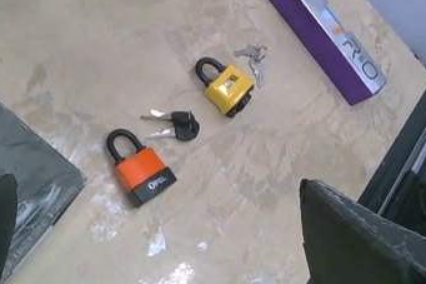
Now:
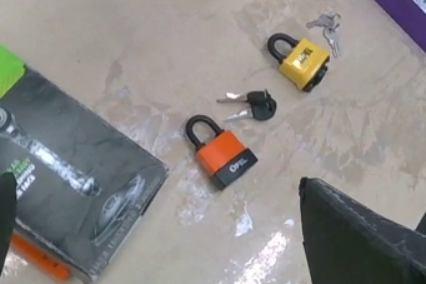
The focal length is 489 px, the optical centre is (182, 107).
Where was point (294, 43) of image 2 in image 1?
[221, 68]
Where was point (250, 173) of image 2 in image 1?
[168, 192]
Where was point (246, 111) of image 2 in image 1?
[169, 130]
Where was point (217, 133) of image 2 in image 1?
[139, 149]
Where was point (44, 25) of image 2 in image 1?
out of view
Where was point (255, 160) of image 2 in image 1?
[174, 180]
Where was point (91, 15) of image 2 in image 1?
[19, 15]
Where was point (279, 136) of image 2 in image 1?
[199, 159]
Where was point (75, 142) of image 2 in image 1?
out of view
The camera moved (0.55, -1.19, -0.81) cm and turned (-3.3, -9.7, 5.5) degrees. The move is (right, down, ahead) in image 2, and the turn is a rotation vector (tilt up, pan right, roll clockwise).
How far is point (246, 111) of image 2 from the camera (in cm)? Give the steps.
In image 1: (169, 130)
Lens distortion: small
With the camera's turn undone = (169, 130) rotated by (3.3, 9.7, -5.5) degrees = (253, 99)
Parallax in y = 99 - 111 = -12 px
Pixels from centre = 99 - 107 = -8 px
Depth = (focal length × move down - pixels from centre × move ahead) / parallax = (489 × (-1.19) - (-8) × (-0.81)) / (-12) = (-581.91 - 6.48) / (-12) = -588.39 / (-12) = 49.0 cm
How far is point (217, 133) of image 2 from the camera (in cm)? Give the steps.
In image 1: (139, 149)
Lens distortion: small
With the camera's turn undone = (139, 149) rotated by (3.3, 9.7, -5.5) degrees = (225, 121)
Parallax in y = 121 - 133 = -12 px
Pixels from centre = 121 - 107 = 14 px
Depth = (focal length × move down - pixels from centre × move ahead) / parallax = (489 × (-1.19) - 14 × (-0.81)) / (-12) = (-581.91 - (-11.34)) / (-12) = -570.57 / (-12) = 47.5 cm
